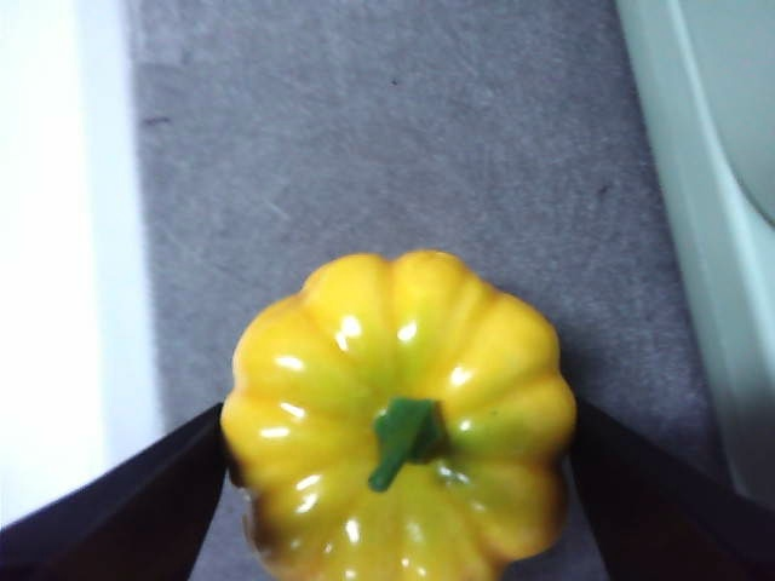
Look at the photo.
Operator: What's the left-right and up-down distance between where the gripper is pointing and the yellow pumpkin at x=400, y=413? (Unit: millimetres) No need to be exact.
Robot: left: 0 mm and up: 18 mm
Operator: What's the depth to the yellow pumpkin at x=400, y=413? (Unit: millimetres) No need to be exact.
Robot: around 95 mm
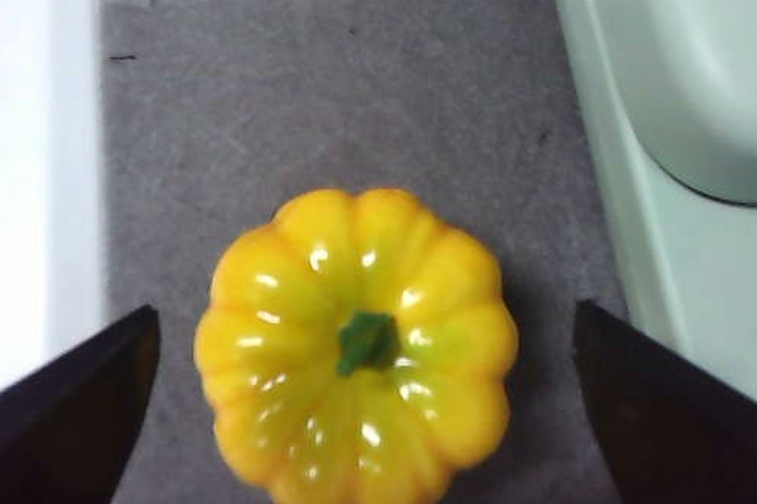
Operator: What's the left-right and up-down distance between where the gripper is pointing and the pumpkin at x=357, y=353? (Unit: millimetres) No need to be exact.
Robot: left: 3 mm and down: 21 mm
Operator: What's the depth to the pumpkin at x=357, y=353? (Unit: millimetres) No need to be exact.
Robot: around 150 mm
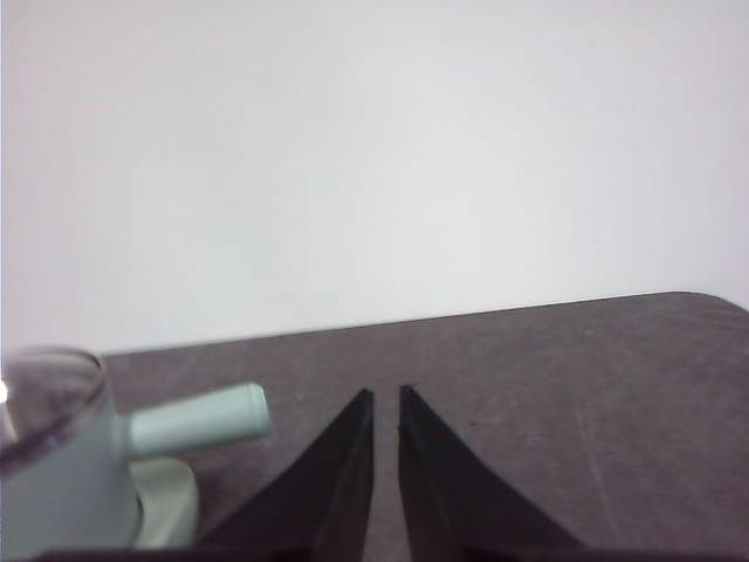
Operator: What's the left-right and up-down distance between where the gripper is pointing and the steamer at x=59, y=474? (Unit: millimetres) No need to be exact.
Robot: left: 154 mm and down: 104 mm
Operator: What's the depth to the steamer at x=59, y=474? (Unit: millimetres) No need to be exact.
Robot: around 250 mm
